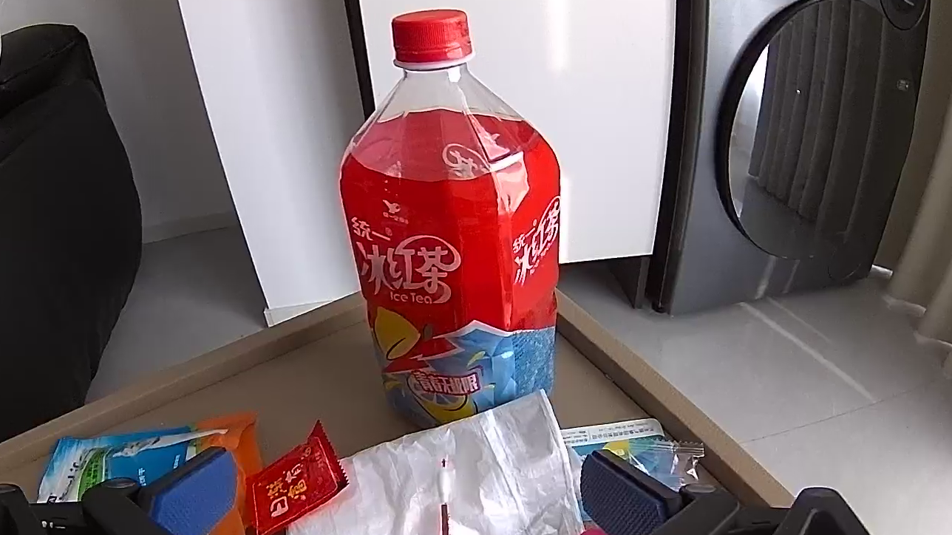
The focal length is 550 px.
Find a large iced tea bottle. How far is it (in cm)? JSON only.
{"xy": [453, 223], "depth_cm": 20.0}
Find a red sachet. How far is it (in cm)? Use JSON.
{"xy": [297, 489], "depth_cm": 26.3}
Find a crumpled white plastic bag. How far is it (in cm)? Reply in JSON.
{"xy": [437, 489], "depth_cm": 24.5}
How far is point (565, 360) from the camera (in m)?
0.338
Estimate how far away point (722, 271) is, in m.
0.894
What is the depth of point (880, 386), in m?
0.756
